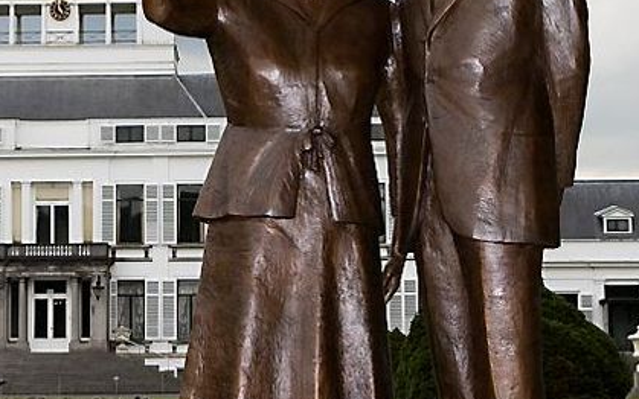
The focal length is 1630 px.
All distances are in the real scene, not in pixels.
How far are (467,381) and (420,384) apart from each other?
1338cm

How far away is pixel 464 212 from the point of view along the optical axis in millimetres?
4278

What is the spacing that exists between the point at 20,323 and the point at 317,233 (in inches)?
1483

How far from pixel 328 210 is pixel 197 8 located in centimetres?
67

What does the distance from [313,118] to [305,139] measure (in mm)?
78

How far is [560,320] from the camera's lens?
1843cm

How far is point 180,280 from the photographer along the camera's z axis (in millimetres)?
41834

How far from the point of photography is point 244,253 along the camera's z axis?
14.5ft

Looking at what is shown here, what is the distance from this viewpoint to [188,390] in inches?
174

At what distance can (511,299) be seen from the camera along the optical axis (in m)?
4.28

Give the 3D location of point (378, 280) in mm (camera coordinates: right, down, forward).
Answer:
(160, 222, 4468)

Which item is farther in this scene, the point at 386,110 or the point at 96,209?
the point at 96,209

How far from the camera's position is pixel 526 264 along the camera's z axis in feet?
14.1

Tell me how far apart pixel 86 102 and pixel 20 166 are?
9.43 feet

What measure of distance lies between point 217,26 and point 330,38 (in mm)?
319

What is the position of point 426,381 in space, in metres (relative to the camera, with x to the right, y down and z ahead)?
(1.13, 1.94, 17.53)

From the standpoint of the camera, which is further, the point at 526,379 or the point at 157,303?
the point at 157,303

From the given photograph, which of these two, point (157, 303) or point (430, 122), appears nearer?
point (430, 122)

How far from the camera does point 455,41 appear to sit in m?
4.34

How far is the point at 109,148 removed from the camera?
42119 millimetres

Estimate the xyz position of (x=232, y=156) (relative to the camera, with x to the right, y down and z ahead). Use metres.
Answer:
(-0.24, -0.12, 4.49)
